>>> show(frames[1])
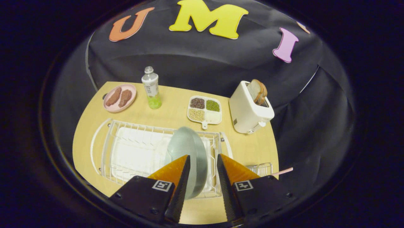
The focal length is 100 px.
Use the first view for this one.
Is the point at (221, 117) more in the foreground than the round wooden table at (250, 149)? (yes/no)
no
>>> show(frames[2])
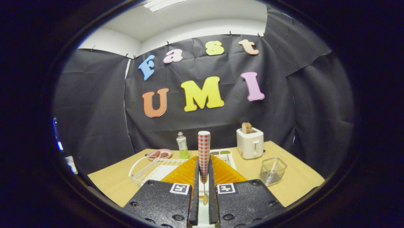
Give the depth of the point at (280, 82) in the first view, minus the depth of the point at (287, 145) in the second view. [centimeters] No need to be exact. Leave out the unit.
-20
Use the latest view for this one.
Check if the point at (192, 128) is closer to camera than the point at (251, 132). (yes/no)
no
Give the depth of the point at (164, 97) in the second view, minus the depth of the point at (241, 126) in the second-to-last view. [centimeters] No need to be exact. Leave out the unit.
46
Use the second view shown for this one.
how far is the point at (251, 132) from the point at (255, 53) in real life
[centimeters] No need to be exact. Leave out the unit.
95
